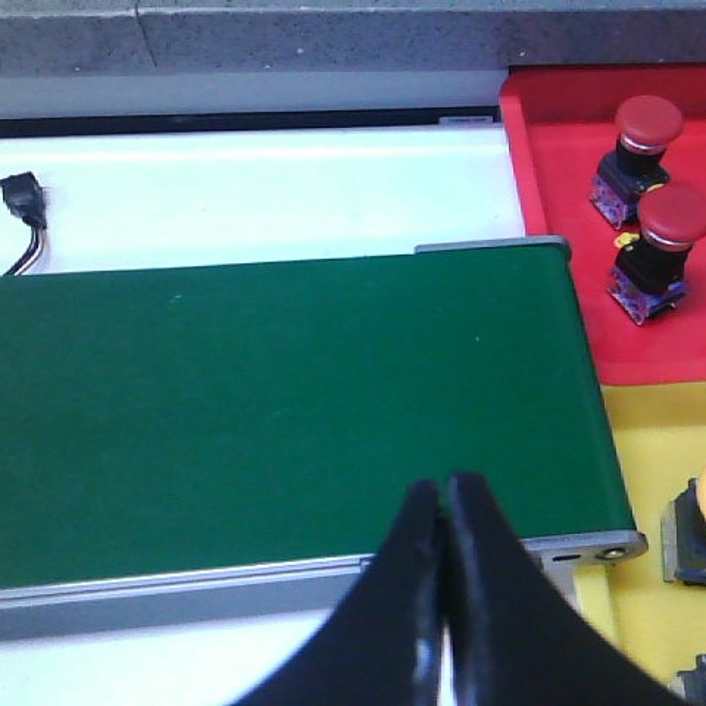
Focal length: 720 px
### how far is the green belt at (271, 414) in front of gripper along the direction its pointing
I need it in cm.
About 18.0 centimeters.

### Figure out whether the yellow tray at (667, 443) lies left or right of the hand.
Right.

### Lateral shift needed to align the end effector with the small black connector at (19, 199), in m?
About 0.263 meters to the left, I think.

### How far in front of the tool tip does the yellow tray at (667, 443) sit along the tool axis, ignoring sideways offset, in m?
Still 0.239 meters.

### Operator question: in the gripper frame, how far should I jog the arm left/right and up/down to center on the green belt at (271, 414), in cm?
Move 7.7 centimeters to the left and 6.9 centimeters down.

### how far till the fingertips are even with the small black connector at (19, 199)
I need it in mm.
Still 348 millimeters.

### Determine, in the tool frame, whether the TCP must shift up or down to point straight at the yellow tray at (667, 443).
It's down in the gripper's frame.

